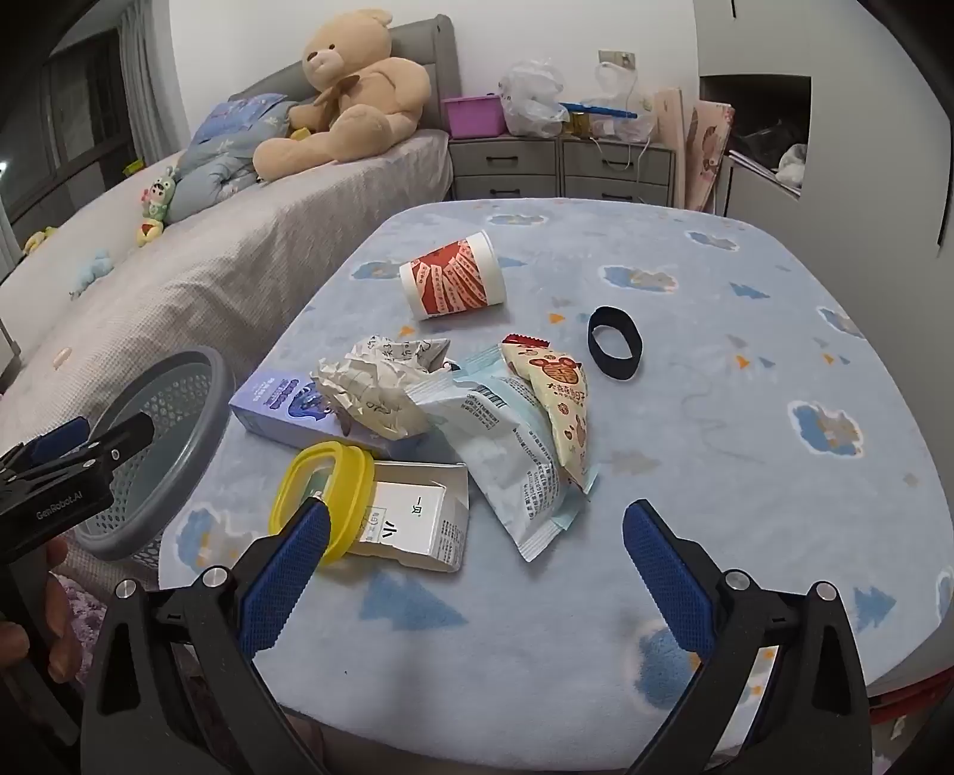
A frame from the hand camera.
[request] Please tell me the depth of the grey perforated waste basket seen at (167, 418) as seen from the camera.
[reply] Around 36.3 cm
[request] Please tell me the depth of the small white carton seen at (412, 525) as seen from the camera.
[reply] Around 16.6 cm
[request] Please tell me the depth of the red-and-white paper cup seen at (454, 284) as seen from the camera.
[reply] Around 28.9 cm
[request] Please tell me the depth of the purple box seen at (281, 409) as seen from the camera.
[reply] Around 22.3 cm
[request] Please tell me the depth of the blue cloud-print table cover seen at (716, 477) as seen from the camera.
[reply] Around 18.8 cm
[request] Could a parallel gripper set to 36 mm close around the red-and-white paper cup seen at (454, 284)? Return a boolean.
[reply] False
